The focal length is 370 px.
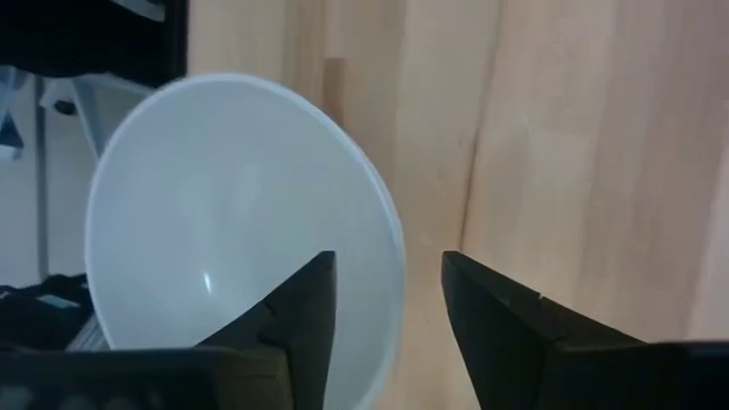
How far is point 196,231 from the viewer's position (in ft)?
0.626

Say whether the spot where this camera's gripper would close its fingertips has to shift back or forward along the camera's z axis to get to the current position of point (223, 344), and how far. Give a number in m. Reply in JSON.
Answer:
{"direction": "back", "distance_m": 0.053}

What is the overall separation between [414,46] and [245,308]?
0.156m

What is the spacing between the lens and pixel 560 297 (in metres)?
0.167

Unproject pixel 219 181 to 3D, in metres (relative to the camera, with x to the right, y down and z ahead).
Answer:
(-0.069, -0.011, 0.179)

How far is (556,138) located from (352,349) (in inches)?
4.92

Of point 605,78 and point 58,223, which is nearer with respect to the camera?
point 605,78

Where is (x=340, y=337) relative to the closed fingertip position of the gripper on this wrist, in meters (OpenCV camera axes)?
(-0.020, 0.037, 0.044)

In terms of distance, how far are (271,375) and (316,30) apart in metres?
0.191

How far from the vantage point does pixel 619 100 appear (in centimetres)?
15.3

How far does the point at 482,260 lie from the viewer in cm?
17.8

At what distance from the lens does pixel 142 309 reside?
0.175 metres

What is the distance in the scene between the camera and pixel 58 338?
0.307 metres

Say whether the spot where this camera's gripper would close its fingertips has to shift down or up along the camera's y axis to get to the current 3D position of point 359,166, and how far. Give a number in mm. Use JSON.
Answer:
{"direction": "up", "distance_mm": 30}

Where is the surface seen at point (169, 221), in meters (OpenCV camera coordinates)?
(-0.095, 0.009, 0.183)

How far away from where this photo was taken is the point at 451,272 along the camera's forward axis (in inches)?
3.88

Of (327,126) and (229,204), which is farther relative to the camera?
(229,204)

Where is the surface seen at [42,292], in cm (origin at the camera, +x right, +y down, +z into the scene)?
(-30.5, 8.4, 35.1)

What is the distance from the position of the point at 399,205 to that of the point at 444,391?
99mm

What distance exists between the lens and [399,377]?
0.199 meters

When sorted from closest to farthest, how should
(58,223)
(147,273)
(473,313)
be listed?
(473,313) < (147,273) < (58,223)

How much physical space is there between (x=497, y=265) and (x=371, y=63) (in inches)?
4.65

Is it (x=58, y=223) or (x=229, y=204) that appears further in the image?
(x=58, y=223)

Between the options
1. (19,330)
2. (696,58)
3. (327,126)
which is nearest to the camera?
(327,126)

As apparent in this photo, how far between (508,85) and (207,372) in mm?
171

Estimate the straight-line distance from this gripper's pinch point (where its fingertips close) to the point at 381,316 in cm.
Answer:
3.4

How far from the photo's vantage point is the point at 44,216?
1.628 meters
